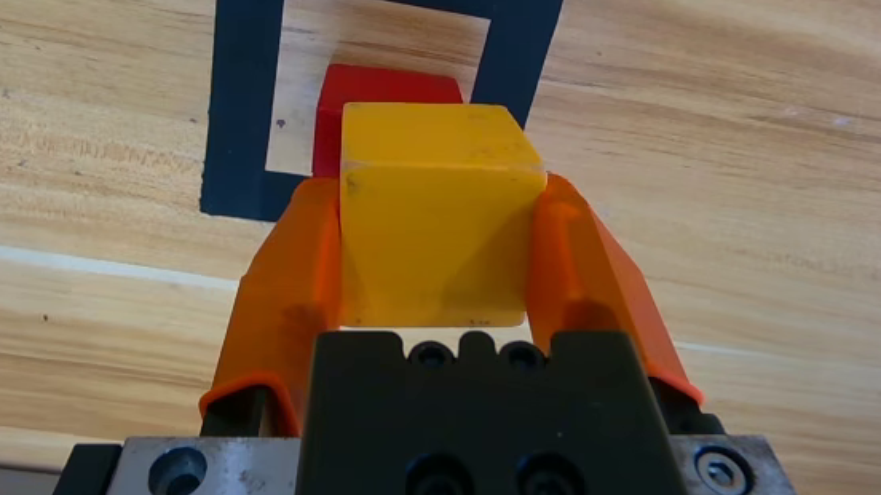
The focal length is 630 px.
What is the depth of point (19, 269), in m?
0.225
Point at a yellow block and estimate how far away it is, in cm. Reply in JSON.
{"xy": [442, 179], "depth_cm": 12.4}
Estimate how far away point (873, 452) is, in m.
0.280
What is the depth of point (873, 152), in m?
0.214
